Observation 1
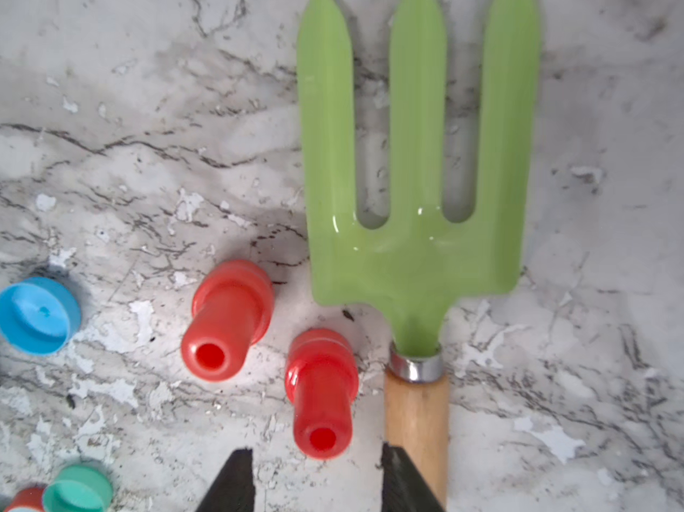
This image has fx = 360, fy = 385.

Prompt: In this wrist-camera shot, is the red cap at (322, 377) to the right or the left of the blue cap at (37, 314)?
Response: Right.

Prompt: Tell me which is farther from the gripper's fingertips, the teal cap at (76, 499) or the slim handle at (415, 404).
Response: The teal cap.

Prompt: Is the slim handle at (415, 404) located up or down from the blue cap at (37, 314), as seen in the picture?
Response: Down.

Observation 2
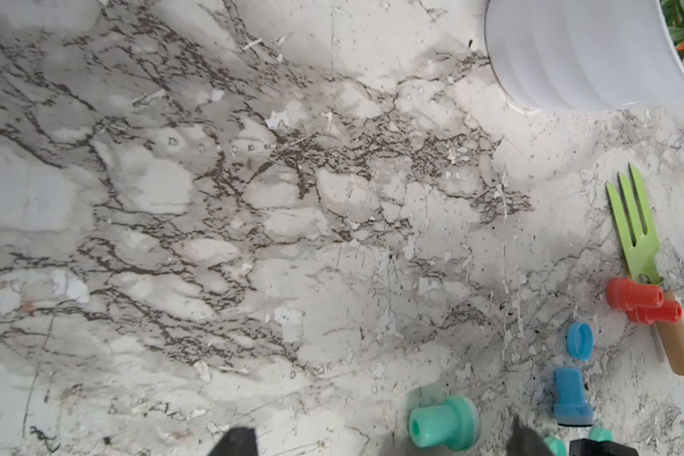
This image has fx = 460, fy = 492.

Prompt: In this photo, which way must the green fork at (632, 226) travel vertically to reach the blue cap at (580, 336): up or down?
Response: Down.

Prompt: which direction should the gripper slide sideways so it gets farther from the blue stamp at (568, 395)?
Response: Left.

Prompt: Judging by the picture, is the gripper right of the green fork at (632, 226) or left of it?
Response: Left.

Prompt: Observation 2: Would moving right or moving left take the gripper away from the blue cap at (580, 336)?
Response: Left.

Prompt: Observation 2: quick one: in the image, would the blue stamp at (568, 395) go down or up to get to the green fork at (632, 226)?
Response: Up.

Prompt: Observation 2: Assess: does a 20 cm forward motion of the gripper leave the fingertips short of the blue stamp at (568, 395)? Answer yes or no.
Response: No.

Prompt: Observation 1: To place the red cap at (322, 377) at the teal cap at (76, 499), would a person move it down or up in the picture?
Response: Down.

